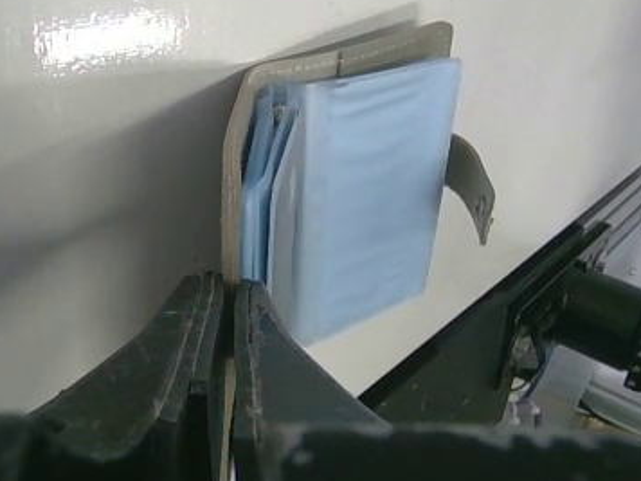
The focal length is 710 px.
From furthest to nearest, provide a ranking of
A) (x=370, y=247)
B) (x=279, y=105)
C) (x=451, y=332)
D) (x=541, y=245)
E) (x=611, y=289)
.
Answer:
1. (x=611, y=289)
2. (x=541, y=245)
3. (x=451, y=332)
4. (x=370, y=247)
5. (x=279, y=105)

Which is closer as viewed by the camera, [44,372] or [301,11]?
[44,372]

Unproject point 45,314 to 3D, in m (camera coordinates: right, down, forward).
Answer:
(-0.065, 0.017, 0.161)

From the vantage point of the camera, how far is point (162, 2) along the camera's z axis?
156 mm

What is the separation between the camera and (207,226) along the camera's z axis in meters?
0.20

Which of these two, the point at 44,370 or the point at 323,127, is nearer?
the point at 44,370

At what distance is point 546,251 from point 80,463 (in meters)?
0.50

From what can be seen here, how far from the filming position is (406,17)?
244 millimetres

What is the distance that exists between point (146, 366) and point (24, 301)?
7.5cm

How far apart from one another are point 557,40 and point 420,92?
179 millimetres

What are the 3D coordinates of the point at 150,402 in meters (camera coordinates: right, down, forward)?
(-0.020, 0.019, 0.081)

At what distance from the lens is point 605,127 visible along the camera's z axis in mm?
513

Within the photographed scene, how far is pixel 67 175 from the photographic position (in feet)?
0.50

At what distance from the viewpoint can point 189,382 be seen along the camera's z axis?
0.09 meters

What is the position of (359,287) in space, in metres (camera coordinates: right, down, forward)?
(0.013, 0.016, 0.243)

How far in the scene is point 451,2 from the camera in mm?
266

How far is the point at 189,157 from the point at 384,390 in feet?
0.69

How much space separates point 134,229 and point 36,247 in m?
0.03

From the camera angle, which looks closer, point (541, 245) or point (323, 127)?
point (323, 127)

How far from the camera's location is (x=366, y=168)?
0.22 metres

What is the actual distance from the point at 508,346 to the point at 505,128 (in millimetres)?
187

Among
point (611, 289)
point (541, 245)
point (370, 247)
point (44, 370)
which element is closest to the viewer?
point (44, 370)

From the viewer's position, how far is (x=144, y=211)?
175 millimetres
